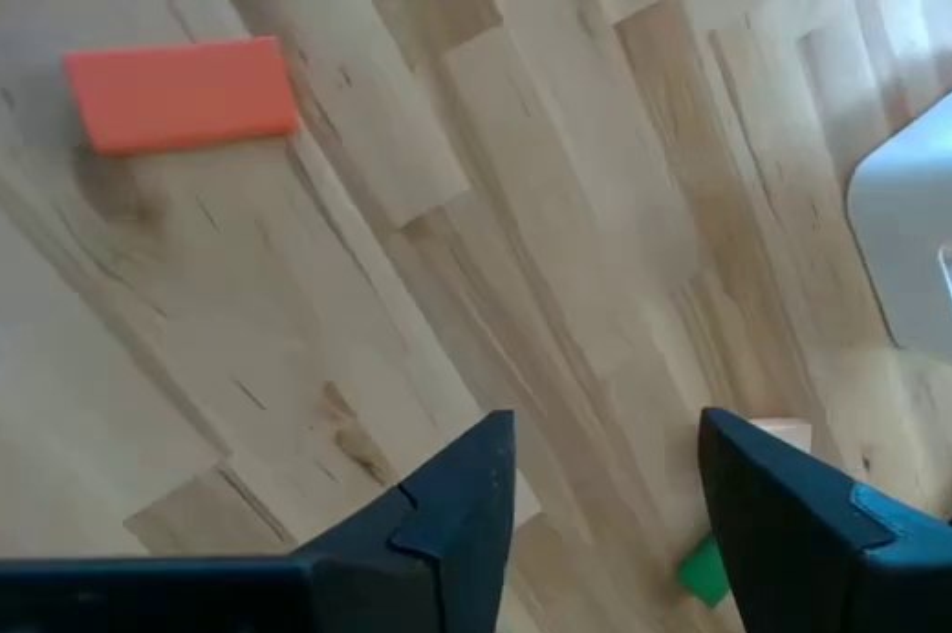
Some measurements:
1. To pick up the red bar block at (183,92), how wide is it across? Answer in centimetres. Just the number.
3
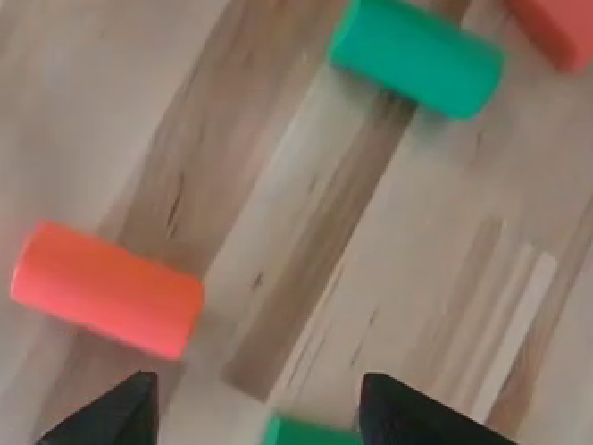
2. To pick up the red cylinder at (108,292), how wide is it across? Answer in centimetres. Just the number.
3
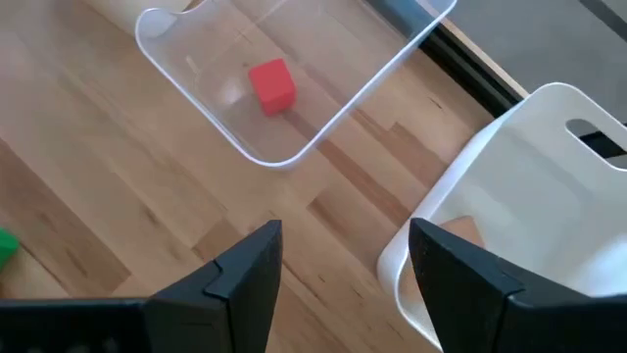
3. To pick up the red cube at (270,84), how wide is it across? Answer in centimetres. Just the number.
3
